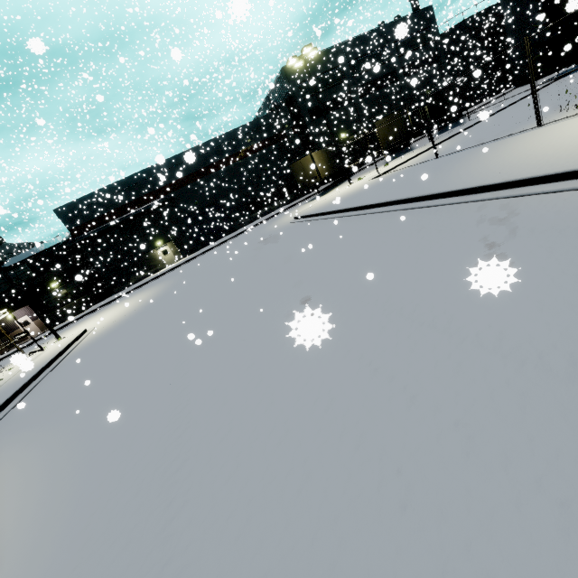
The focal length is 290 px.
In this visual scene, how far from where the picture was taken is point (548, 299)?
3.29 m

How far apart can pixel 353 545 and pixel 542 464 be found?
143 centimetres

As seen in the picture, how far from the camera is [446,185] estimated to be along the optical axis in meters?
9.00

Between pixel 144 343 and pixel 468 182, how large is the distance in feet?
36.1

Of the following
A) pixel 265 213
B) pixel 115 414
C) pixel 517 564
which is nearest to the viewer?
pixel 517 564

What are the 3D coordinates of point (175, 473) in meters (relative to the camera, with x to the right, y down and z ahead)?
(-1.38, 2.26, 3.53)

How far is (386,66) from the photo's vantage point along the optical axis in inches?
1598

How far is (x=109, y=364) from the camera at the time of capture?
9.26m

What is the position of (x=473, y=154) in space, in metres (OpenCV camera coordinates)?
(7.27, -5.28, 11.38)

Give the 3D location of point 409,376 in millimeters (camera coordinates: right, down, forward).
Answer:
(1340, 969, 3213)

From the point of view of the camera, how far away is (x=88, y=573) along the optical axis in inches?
112

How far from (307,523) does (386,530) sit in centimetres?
64

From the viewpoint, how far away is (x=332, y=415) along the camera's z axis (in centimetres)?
321

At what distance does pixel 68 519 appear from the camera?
366 cm

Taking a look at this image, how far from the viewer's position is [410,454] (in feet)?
8.07

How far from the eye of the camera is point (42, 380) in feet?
38.1

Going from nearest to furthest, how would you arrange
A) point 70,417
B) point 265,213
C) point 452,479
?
point 452,479 → point 70,417 → point 265,213

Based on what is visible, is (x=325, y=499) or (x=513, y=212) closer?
(x=325, y=499)

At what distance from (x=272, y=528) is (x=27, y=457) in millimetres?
6326

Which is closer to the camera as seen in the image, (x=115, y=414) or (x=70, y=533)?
(x=70, y=533)

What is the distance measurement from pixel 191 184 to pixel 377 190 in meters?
27.9

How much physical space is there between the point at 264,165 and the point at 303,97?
408 inches

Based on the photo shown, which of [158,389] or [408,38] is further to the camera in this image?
[408,38]
